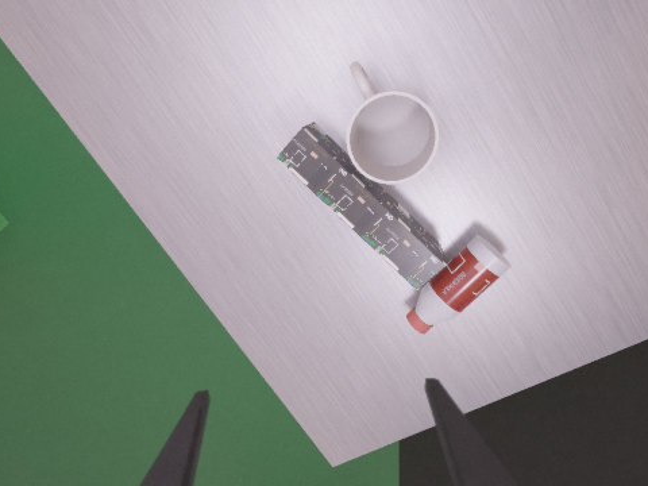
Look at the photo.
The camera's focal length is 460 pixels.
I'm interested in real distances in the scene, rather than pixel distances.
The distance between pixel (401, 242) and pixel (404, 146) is 10.7 centimeters.
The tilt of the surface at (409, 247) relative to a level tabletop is 0°.
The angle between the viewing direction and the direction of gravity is 21°.
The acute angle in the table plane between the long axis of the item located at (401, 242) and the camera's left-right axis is 43°.
